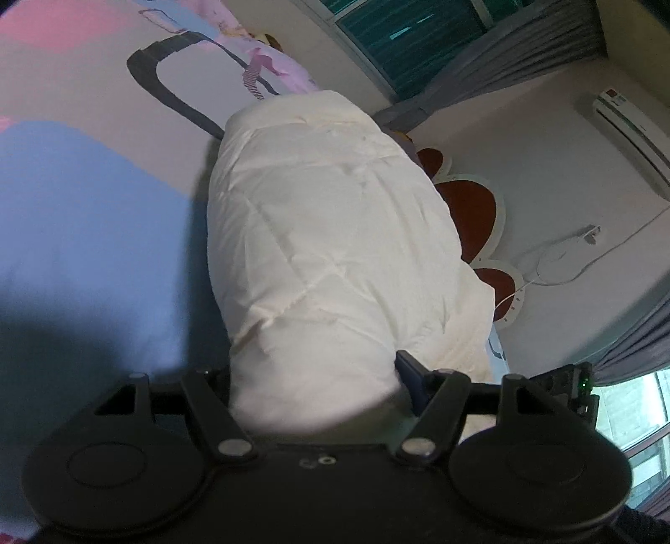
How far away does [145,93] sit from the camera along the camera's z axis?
0.155 meters

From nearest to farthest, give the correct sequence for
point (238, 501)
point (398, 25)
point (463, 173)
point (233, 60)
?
point (238, 501) < point (233, 60) < point (398, 25) < point (463, 173)

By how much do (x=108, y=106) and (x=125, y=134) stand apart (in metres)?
0.027

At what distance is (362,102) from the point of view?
5.713ft

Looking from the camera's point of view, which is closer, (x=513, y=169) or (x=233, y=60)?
(x=233, y=60)

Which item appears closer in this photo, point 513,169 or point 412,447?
point 412,447

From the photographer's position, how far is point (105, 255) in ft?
0.337

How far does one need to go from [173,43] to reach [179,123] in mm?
140

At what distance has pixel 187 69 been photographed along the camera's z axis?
0.208 m

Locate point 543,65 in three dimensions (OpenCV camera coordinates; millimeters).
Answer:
(1517, -1570, 1392)

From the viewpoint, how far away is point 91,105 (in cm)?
11.4

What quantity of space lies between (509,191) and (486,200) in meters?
0.179

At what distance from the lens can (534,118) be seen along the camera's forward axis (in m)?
1.575

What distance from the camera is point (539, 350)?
1220 mm

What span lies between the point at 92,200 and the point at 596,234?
6.039 ft

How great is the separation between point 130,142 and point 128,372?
0.122m

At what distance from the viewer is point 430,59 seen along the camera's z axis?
1533mm

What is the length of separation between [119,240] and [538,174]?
2014 mm

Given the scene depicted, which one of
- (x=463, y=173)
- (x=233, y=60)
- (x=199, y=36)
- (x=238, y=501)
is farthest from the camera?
(x=463, y=173)

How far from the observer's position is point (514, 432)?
6.0 centimetres

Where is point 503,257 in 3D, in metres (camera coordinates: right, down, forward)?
(0.928, -0.151, 1.492)

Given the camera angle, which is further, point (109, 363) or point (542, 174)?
point (542, 174)

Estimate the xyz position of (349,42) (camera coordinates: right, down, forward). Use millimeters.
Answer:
(108, -1407, 1396)
